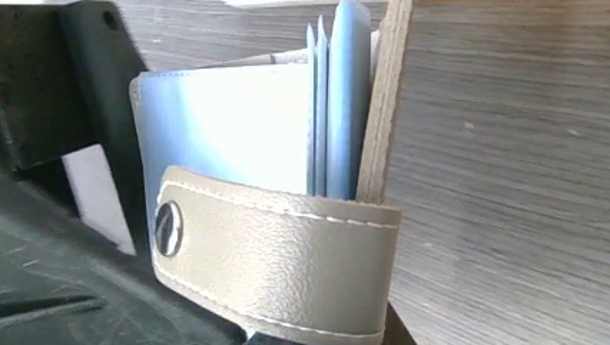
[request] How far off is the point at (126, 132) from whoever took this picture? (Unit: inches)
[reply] approx. 8.2 inches
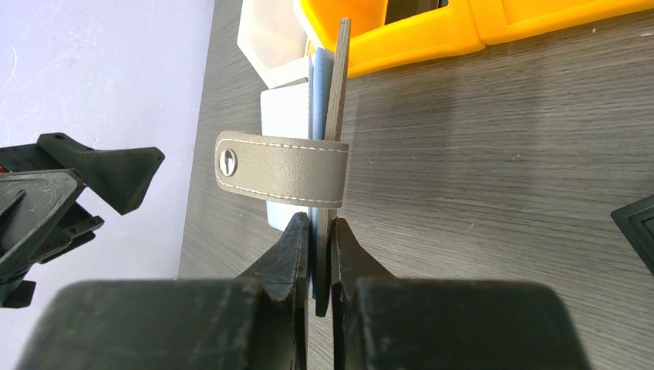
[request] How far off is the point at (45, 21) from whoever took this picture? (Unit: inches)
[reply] approx. 22.8 inches
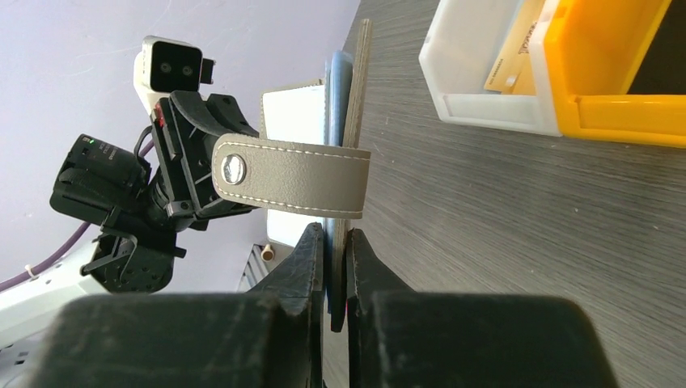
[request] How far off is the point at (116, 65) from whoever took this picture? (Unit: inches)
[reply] approx. 22.8 inches
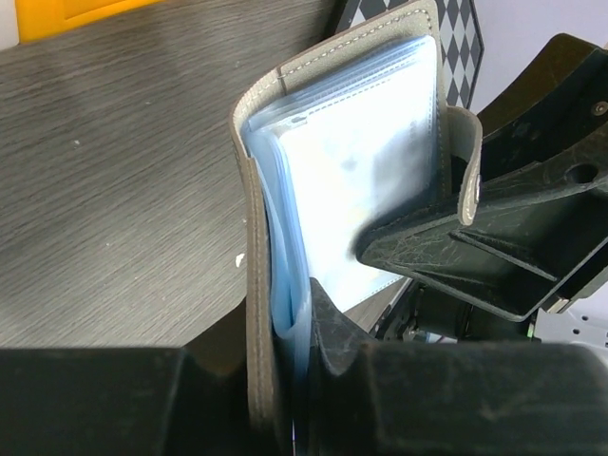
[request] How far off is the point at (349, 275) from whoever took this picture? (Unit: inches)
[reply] approx. 6.4 inches
